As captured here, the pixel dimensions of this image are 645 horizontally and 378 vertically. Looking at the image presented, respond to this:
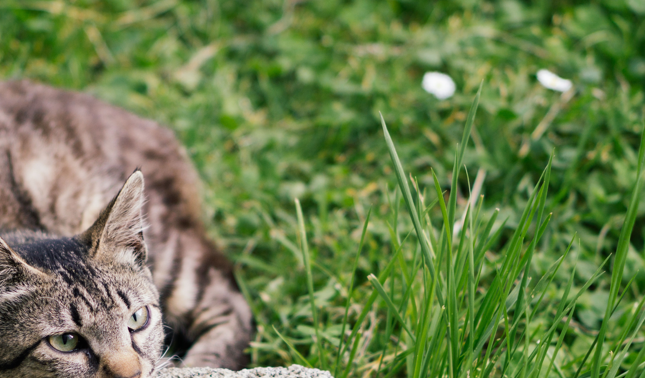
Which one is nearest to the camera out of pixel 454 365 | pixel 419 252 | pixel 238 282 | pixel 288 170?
pixel 454 365

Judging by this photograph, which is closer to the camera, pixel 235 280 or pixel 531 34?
pixel 235 280

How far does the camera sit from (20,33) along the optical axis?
395 cm

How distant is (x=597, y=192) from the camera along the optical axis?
3.21m

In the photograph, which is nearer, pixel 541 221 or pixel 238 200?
pixel 541 221

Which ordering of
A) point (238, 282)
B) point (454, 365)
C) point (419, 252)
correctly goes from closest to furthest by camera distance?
point (454, 365), point (419, 252), point (238, 282)

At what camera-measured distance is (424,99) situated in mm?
3757

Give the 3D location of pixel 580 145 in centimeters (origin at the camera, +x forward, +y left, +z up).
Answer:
(324, -113, 19)

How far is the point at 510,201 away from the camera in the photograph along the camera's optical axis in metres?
3.30

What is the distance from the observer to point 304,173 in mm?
3605

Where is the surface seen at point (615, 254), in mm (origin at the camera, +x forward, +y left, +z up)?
(2410, -960, -217)

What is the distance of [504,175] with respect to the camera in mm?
3371

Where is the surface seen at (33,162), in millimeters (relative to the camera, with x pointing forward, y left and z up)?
(2866, 1190, 110)

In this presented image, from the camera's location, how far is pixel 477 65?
154 inches

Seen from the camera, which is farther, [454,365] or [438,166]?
[438,166]

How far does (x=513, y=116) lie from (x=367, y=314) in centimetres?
140

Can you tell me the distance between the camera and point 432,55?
3917 millimetres

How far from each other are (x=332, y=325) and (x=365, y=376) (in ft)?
0.86

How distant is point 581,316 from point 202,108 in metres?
2.13

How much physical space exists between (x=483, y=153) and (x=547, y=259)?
0.65 m

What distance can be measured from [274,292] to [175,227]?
20.5 inches

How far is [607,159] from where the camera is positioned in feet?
11.0

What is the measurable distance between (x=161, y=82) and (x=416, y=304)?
221 centimetres
